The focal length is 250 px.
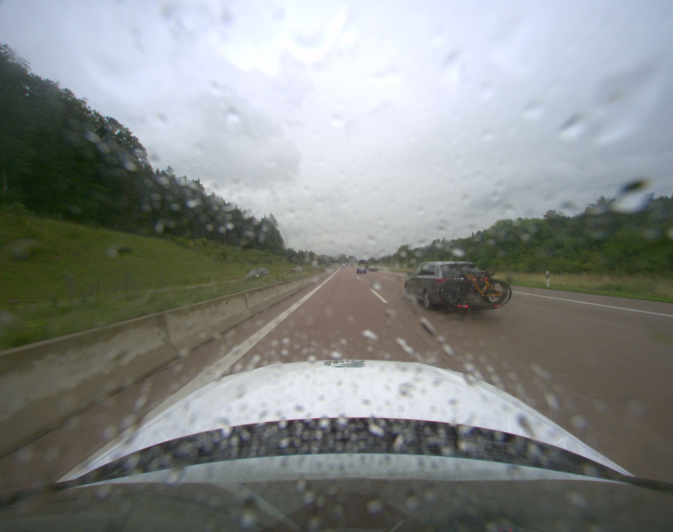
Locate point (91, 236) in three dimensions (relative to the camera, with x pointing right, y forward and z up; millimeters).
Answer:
(-41328, 41592, 4549)

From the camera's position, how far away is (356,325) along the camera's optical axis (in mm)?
6502

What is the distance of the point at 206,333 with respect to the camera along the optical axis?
17.4 ft

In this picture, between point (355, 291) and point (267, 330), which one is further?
point (355, 291)

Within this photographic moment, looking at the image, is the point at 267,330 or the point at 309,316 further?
the point at 309,316

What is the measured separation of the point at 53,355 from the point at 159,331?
149 cm

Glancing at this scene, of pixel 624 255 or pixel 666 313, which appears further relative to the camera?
pixel 624 255

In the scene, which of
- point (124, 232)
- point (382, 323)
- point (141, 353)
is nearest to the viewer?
point (141, 353)

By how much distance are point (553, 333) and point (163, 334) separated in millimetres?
7641

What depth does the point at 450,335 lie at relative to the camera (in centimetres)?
537

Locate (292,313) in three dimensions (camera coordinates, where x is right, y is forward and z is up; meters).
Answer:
(-1.61, 8.30, -1.59)

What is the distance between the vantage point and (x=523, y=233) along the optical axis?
41361 millimetres

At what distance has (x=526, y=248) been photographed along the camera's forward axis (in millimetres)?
40203

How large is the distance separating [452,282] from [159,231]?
86.5 m

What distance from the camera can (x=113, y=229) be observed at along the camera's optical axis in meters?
55.3

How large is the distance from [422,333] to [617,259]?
3132 cm

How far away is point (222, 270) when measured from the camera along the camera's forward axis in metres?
59.4

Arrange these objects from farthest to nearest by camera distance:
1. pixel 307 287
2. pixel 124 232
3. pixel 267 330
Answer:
pixel 124 232, pixel 307 287, pixel 267 330

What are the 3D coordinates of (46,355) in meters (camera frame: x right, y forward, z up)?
(-3.07, 2.62, -0.93)

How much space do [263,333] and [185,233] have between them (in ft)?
288

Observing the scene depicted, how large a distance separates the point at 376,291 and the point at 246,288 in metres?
8.50

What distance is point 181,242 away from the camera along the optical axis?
2526 inches

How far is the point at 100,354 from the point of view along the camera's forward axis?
3.13 m
